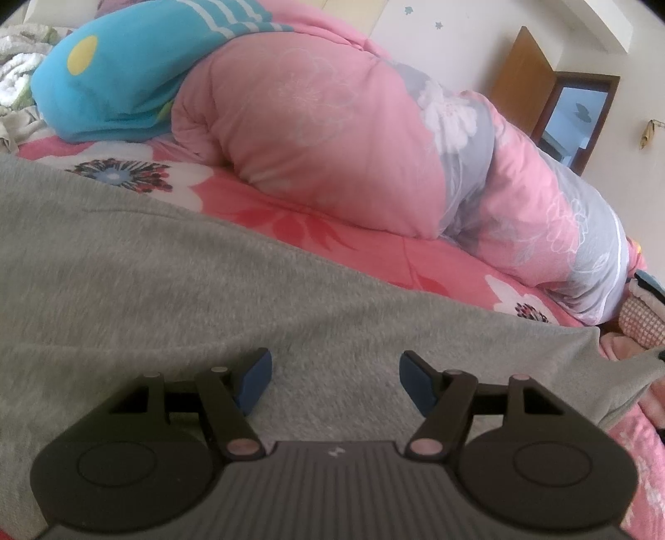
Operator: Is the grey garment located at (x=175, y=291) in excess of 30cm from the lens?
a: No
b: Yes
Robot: a
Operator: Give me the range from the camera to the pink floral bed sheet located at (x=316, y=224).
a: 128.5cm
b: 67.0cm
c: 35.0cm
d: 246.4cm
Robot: c
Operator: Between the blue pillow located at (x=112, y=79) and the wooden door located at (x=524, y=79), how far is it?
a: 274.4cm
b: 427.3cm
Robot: a
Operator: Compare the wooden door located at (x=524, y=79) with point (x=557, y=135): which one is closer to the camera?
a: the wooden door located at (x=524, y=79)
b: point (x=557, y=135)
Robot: a
